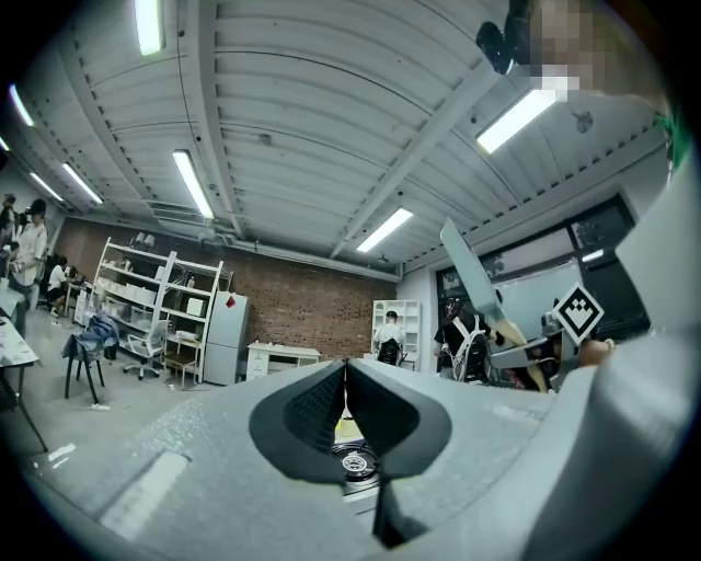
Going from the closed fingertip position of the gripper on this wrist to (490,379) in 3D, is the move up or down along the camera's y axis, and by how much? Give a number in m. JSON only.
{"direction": "down", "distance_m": 0.891}

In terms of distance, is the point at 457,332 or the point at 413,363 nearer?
the point at 457,332

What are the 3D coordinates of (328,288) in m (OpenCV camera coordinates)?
(-0.445, 0.235, 3.760)

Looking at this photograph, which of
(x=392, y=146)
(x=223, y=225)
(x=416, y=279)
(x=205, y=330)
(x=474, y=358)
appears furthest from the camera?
(x=416, y=279)

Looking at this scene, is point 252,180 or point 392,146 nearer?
point 392,146

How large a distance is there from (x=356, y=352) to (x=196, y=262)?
13.317 feet

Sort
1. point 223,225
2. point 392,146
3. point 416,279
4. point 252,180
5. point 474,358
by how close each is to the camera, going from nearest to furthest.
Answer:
point 474,358 → point 392,146 → point 252,180 → point 223,225 → point 416,279

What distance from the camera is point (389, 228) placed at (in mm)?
2154

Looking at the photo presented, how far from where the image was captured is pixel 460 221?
2325 millimetres

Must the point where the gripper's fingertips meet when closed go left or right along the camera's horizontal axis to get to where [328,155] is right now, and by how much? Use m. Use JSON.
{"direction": "left", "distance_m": 0.218}

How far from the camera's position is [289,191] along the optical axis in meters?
2.088

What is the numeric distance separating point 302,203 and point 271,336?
8.450 ft

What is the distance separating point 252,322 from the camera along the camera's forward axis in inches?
117.48

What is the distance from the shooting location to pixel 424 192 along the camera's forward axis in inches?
74.92

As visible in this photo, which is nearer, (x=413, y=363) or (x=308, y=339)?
(x=413, y=363)

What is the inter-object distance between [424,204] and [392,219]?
2.015 ft

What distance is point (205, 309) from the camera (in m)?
2.273

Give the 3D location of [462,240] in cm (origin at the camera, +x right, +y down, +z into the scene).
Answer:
(21.5, -7.1, 27.0)

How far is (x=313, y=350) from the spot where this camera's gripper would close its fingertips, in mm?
3434

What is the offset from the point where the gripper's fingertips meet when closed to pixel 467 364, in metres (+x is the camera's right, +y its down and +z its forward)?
(1.055, 0.712, 1.079)

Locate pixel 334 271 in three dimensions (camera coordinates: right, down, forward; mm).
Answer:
(-306, -174, 3915)

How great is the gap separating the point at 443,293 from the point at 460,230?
1.443m

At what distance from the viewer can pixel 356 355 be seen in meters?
3.653

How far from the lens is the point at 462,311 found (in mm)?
1439

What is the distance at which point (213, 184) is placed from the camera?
1.848m

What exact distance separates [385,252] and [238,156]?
316.2cm

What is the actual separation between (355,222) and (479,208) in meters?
1.903
